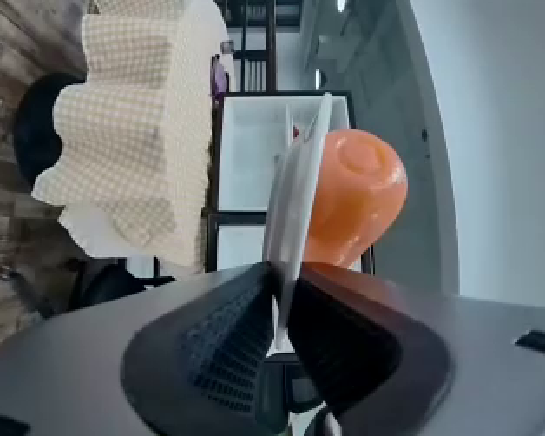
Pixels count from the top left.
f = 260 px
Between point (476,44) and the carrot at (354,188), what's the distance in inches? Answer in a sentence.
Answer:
The direct distance between point (476,44) and the carrot at (354,188) works out to 98.3 inches.
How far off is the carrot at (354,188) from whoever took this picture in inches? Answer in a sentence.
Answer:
From the look of it, the carrot at (354,188) is 3.8 inches from the camera.
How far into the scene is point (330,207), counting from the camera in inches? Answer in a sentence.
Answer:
The distance between the lens and point (330,207) is 4.0 inches.
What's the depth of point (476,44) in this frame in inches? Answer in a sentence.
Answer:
The distance between the lens and point (476,44) is 57.4 inches.
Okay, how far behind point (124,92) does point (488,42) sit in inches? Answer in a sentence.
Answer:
The range offset of point (488,42) beyond point (124,92) is 40.4 inches.
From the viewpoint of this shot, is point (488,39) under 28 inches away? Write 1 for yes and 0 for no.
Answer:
0
